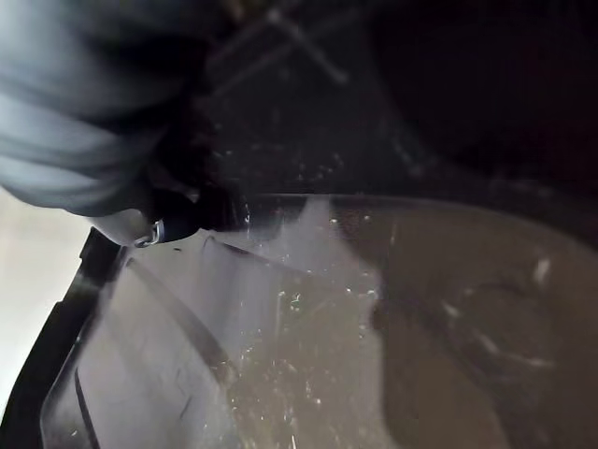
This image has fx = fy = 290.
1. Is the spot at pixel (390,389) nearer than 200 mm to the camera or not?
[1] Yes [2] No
[1]
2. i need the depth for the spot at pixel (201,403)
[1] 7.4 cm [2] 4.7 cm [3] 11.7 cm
[3]
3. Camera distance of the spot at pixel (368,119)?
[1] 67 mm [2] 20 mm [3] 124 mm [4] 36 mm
[1]
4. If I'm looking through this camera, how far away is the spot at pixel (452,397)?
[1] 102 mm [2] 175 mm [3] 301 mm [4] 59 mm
[4]
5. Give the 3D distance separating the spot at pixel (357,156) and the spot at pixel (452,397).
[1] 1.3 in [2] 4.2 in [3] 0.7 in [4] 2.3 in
[4]
